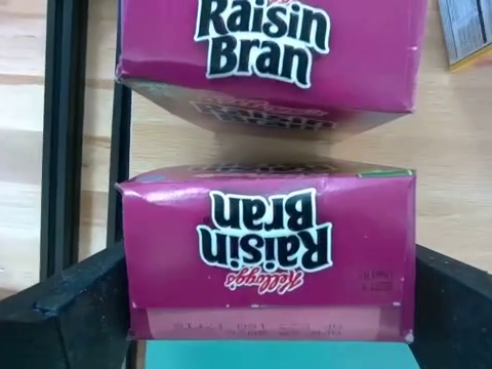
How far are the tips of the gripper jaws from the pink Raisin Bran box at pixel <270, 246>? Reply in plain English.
Distance from the claw tips to the pink Raisin Bran box at pixel <270, 246> is estimated at 3.5 centimetres.

